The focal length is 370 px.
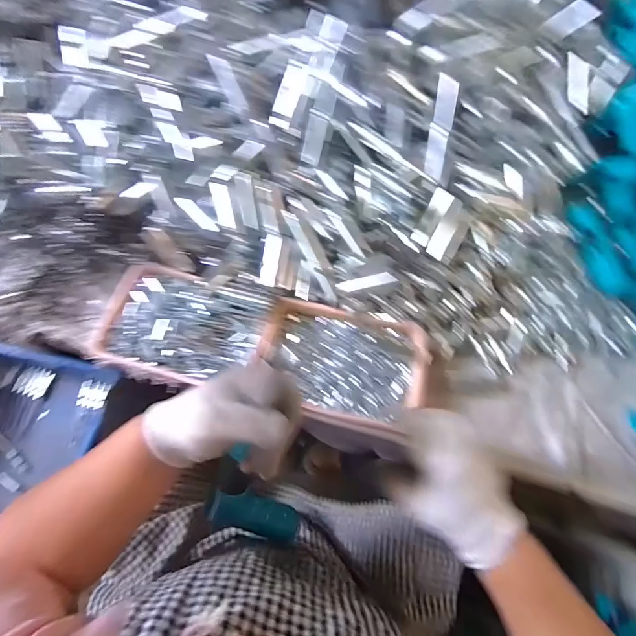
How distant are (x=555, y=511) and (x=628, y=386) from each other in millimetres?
203

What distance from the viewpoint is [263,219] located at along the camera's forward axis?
1.608 feet

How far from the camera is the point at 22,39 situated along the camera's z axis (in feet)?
1.763

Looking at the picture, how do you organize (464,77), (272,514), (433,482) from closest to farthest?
(433,482) < (272,514) < (464,77)

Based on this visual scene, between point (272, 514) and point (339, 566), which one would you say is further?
point (339, 566)

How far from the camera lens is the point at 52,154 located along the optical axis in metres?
0.512

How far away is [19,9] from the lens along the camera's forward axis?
529mm

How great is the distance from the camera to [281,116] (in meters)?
0.472

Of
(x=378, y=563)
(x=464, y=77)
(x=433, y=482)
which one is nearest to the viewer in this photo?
(x=433, y=482)

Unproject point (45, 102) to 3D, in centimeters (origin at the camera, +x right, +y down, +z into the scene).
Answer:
(-40.7, -32.3, 55.4)

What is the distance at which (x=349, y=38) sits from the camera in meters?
0.436

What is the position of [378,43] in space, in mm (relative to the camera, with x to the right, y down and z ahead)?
(71, -324, 437)

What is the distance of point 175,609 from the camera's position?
0.852 feet

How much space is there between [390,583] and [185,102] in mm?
684

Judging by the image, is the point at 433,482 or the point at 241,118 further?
the point at 241,118

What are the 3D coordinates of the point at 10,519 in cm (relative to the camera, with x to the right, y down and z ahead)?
(-25.0, 16.3, 30.1)

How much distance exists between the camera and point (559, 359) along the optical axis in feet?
1.687

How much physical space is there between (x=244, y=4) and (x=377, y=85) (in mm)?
195

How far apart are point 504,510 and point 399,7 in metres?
0.571

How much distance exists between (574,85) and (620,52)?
10.7 cm

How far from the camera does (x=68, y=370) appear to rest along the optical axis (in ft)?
2.669

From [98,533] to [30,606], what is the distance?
0.056 metres

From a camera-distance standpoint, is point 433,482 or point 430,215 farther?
point 430,215
